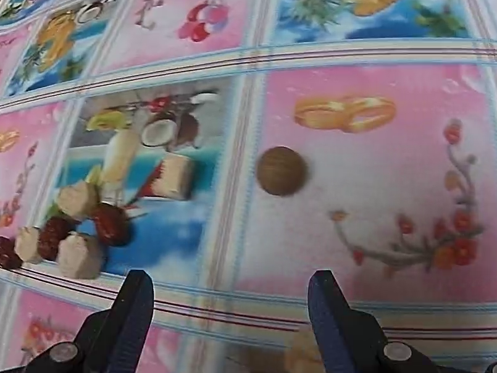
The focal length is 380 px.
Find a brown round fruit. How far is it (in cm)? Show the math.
Location: (281, 167)
Edge pixels: (255, 171), (307, 171)
Apparent span = 307 - 255 = 52 px
Real span ≈ 2.4 cm
Depth = focal length * real span / apparent span = 380 * 2.4 / 52 = 17.5 cm
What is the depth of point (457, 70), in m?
0.175
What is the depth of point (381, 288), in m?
0.147
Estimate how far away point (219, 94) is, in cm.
22.6
